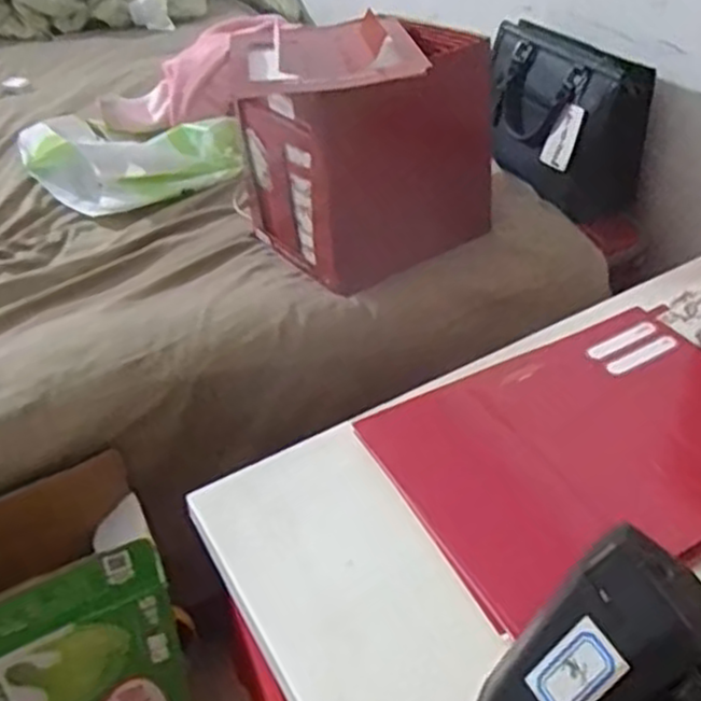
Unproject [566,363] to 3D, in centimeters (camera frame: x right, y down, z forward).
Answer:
(16.2, 0.8, 59.2)

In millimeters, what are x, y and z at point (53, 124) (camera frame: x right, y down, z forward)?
(-414, -315, 1059)

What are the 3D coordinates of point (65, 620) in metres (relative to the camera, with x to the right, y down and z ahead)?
(-0.235, 0.219, 0.671)

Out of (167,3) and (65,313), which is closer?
(65,313)

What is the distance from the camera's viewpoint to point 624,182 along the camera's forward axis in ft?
3.437

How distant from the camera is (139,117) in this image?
4.013 feet

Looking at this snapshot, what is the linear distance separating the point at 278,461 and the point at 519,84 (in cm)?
75.8

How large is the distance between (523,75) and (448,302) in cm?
41.5

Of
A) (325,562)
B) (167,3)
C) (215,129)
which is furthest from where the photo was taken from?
(167,3)

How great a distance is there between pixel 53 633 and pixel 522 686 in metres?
0.565

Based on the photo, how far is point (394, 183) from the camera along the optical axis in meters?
0.902

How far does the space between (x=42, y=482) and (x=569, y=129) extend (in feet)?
2.442

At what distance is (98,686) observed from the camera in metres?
0.737

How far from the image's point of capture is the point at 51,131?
1.094 m

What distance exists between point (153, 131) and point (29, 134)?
193 mm

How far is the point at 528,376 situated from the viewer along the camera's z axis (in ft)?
1.907

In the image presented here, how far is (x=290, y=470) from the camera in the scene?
53.2 cm

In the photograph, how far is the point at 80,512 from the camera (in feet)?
2.454

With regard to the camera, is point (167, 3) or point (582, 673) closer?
point (582, 673)

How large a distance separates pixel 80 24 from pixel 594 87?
3.814ft

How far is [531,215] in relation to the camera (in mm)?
952

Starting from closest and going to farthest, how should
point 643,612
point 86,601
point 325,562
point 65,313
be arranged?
point 643,612 < point 325,562 < point 86,601 < point 65,313

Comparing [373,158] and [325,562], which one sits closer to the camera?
[325,562]
